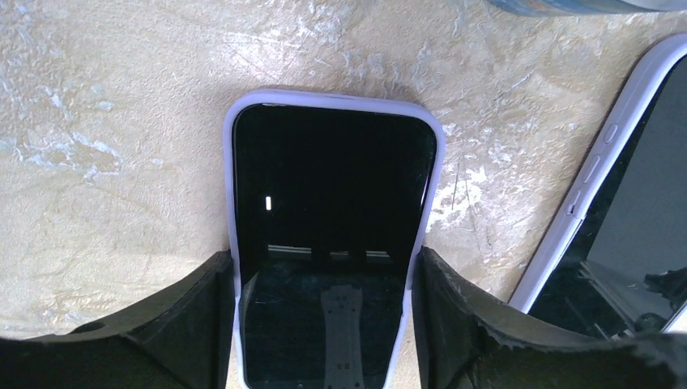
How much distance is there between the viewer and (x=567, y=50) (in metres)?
0.117

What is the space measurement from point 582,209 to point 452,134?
0.190 ft

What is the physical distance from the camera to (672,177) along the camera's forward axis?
0.128 m

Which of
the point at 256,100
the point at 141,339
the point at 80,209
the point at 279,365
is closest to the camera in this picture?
the point at 141,339

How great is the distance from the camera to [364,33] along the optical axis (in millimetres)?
113

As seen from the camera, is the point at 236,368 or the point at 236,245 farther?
the point at 236,368

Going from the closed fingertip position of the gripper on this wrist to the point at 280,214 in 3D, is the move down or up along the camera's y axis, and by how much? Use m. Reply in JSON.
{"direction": "up", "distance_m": 0.019}

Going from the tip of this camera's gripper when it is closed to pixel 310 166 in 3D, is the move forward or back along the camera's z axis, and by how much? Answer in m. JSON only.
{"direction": "back", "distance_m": 0.023}

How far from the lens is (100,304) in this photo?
16.0 cm

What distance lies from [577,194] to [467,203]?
4.1 centimetres

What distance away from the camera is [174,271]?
0.503 feet

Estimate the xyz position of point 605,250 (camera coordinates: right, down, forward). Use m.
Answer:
(0.105, 0.021, 0.141)

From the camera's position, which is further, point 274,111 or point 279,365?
point 279,365

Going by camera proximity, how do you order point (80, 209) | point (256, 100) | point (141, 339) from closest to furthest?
point (141, 339)
point (256, 100)
point (80, 209)

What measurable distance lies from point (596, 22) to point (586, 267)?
95mm

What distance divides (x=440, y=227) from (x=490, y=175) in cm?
2.9

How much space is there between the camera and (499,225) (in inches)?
5.83

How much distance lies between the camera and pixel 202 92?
12.0 centimetres

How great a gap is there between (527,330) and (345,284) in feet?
0.301

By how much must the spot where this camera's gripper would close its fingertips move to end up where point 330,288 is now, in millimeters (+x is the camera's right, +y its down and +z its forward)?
(0, 14, 1)

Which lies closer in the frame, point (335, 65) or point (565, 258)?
point (335, 65)

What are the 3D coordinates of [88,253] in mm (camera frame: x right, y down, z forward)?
(-111, 24, 148)

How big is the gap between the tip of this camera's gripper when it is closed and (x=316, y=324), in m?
0.034

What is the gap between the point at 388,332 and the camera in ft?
0.529

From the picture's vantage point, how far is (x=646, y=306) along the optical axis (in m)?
0.156

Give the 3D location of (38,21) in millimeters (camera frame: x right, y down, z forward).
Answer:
(-97, -55, 108)

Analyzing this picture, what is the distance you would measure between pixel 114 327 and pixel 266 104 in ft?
0.247
